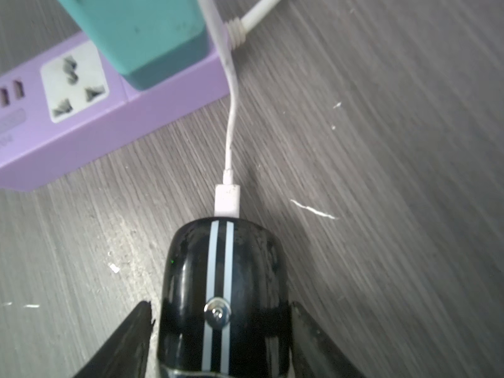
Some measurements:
Measured only along the gripper's pointing direction, how far away from the fingertips is the teal charger block (cm)? Leave out the unit.
3.4

The teal charger block, relative to the gripper: left side or right side?
left

The purple power strip is to the right of the end effector, true?
No.

Checking: how far is the purple power strip from my camera right now (cm)? Leave out the unit.
10.9

